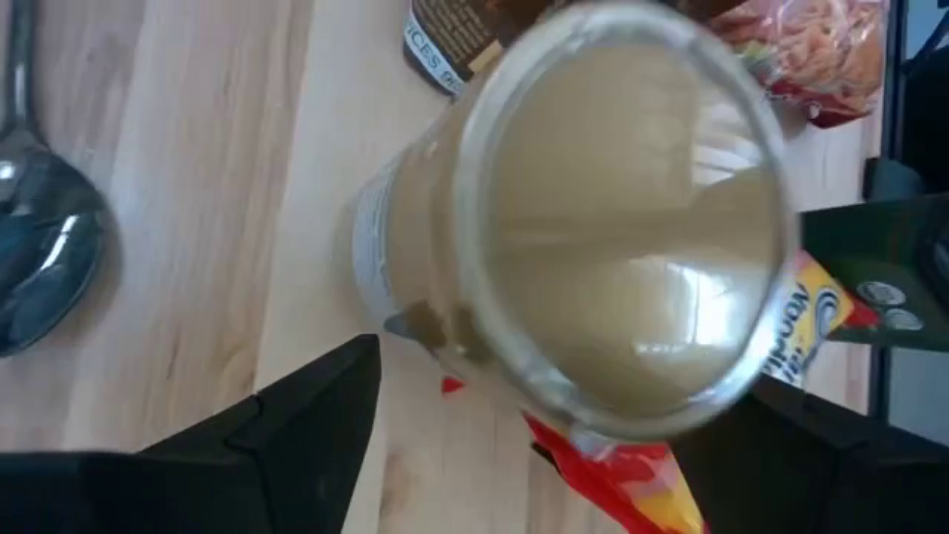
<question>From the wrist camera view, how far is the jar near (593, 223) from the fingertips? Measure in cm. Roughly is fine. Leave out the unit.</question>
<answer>5</answer>
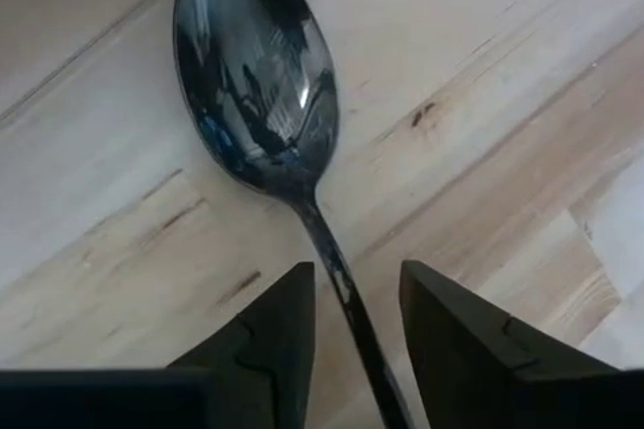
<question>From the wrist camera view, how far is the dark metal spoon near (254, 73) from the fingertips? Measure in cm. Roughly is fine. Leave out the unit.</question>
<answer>6</answer>
